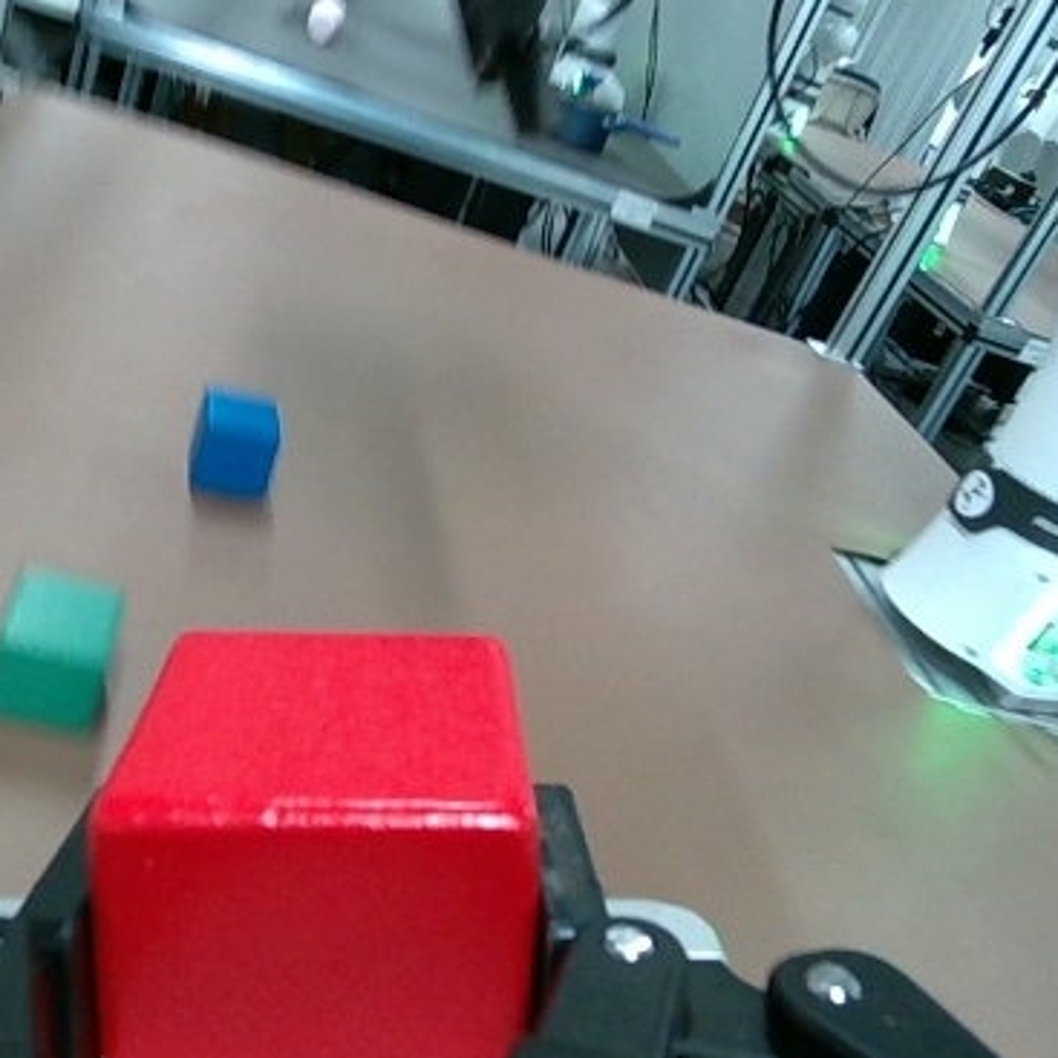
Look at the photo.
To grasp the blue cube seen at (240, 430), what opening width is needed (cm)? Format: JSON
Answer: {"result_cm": 5.4}
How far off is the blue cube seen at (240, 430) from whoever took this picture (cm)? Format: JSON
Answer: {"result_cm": 72.4}
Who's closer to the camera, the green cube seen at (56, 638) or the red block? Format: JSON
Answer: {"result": "red block"}
